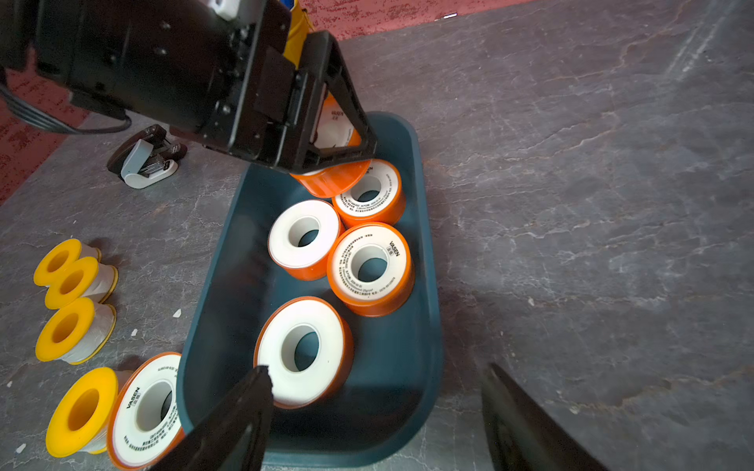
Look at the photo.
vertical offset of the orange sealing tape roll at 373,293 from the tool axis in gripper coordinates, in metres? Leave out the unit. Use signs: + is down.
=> 0.042
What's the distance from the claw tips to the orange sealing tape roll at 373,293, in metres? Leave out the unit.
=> 0.107
